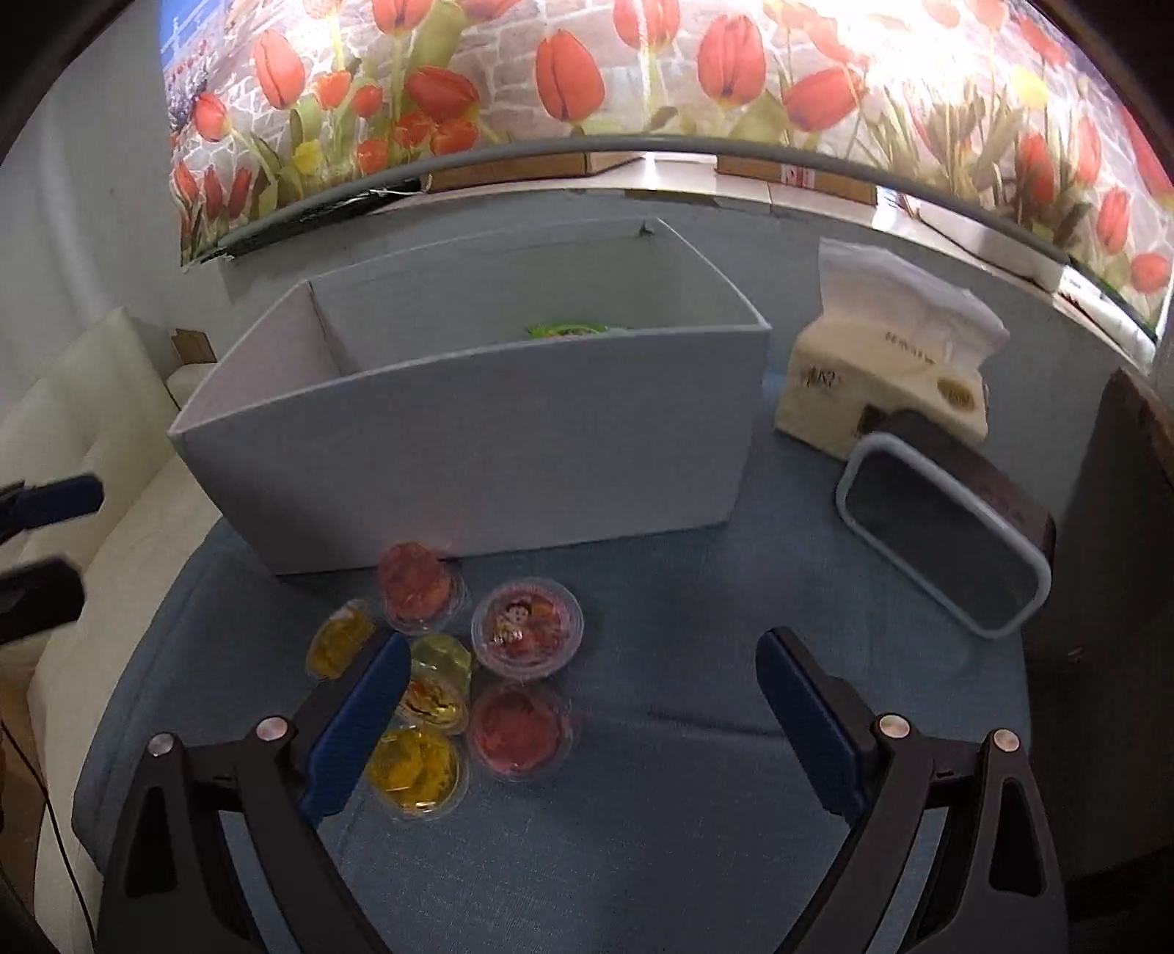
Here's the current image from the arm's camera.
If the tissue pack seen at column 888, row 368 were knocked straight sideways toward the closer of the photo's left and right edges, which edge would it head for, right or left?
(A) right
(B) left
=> A
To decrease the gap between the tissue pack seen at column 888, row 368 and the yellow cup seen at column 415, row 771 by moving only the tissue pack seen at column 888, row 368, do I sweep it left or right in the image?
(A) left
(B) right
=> A
